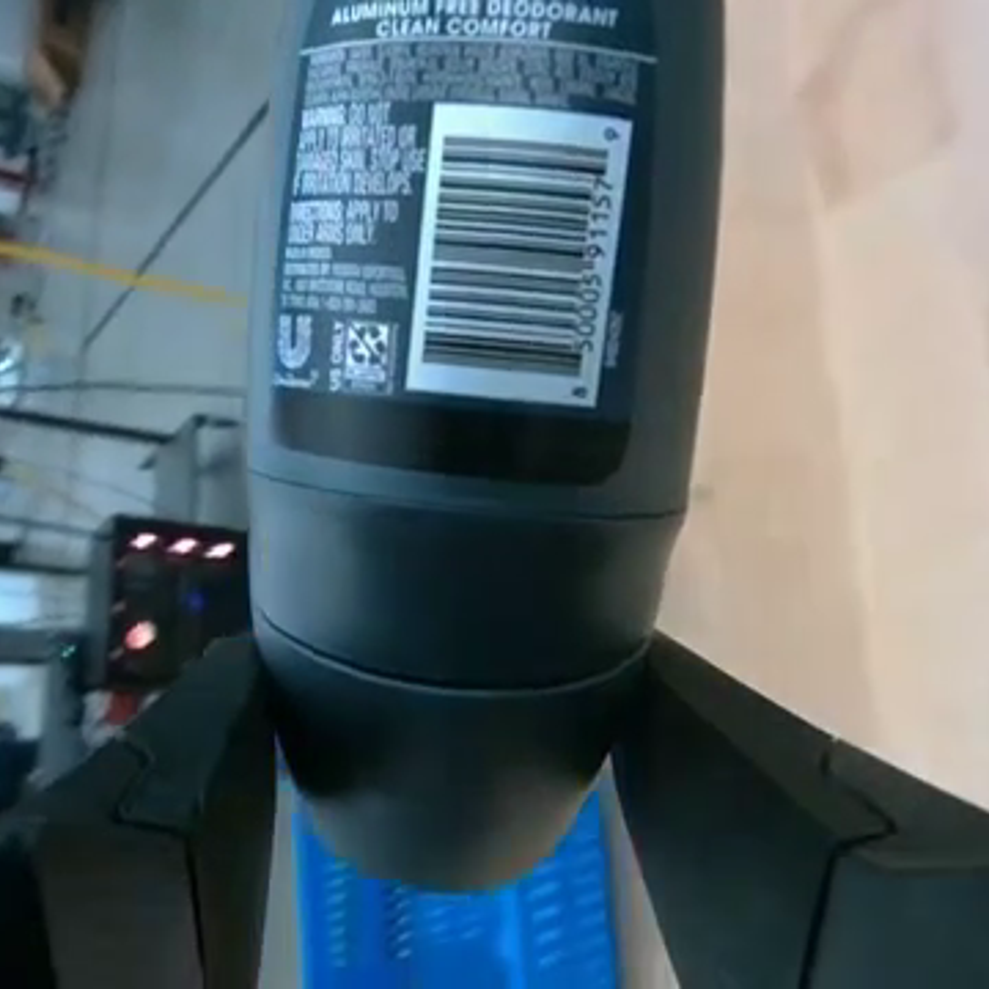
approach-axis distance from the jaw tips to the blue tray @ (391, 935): 22.2 cm
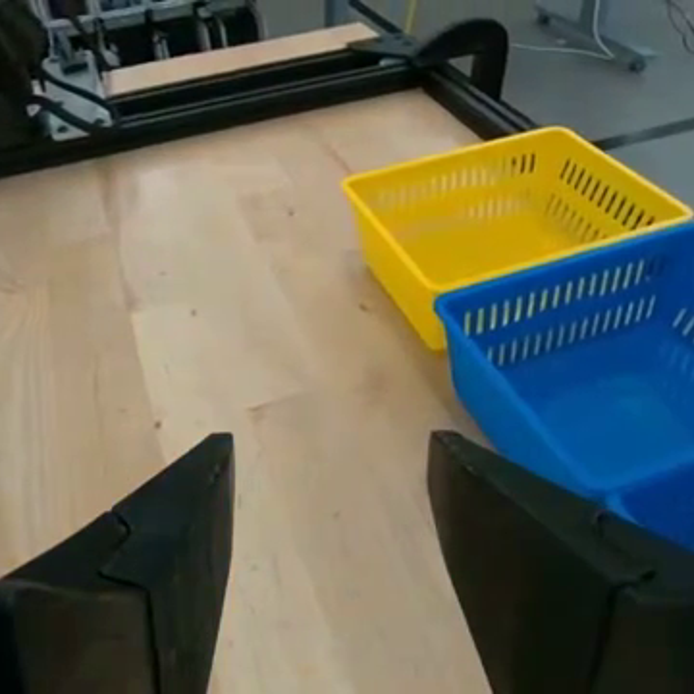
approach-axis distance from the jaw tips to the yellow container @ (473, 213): 30.9 cm
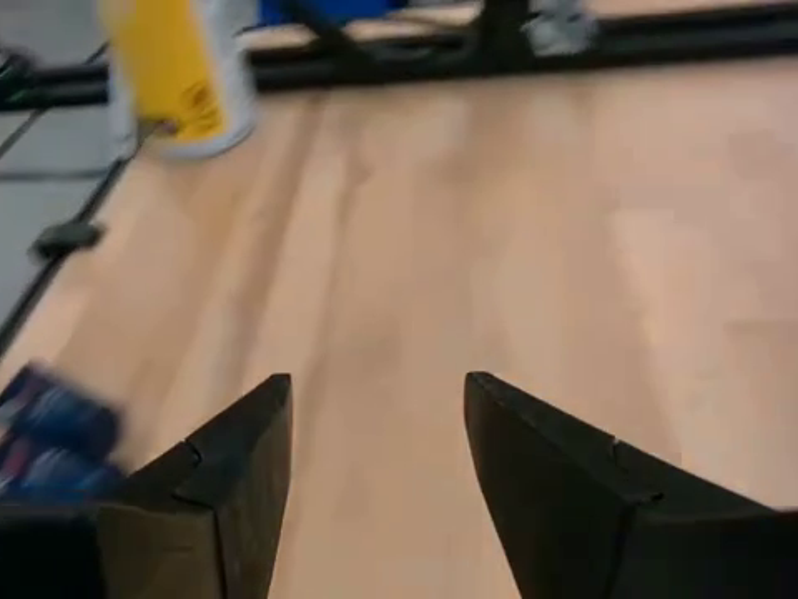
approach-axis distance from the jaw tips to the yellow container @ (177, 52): 38.6 cm
